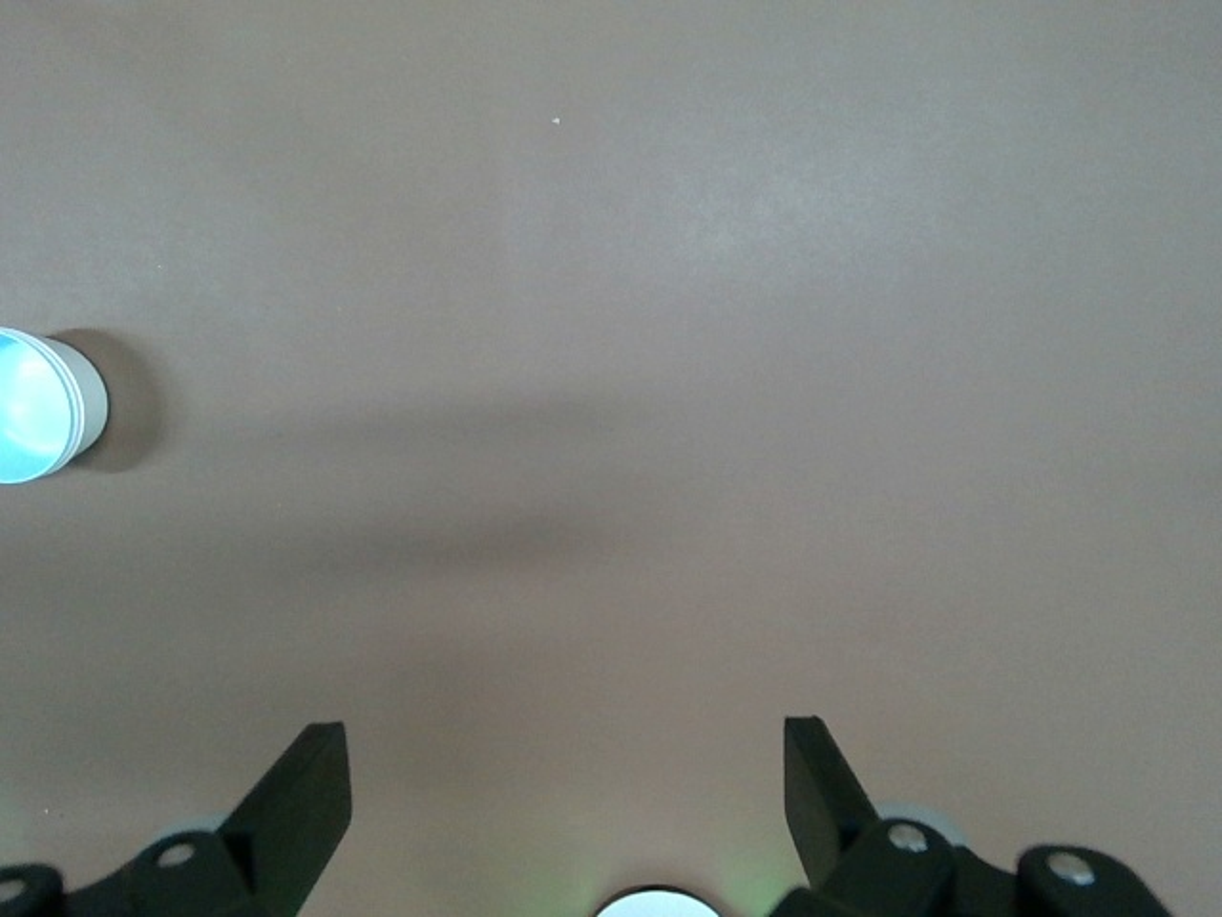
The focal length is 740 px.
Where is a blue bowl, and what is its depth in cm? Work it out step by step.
Pixel: (29, 405)
Endpoints: (54, 341), (54, 472)
Span in pixels = 472 - 341 = 131 px
Physical span: about 10.2 cm
Depth = focal length * physical span / span in pixels = 740 * 10.2 / 131 = 57.6 cm
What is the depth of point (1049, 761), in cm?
64.8
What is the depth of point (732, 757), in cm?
65.8
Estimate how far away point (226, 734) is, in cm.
67.4
